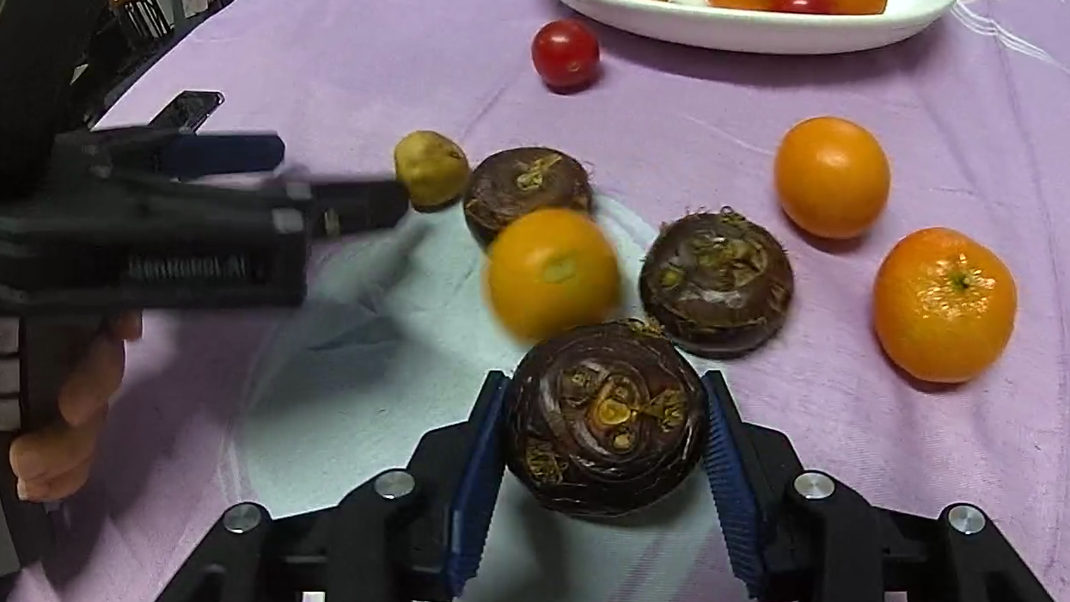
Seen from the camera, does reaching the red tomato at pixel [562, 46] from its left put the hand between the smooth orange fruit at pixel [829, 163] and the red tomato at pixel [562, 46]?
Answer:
No
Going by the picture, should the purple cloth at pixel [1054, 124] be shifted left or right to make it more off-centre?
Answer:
Right
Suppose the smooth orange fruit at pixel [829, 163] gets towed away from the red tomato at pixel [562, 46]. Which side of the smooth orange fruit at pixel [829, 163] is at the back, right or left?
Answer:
Left
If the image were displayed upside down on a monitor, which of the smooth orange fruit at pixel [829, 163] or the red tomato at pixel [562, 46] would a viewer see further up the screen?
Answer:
The smooth orange fruit
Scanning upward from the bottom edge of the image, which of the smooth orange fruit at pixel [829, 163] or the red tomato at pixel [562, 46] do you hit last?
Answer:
The red tomato
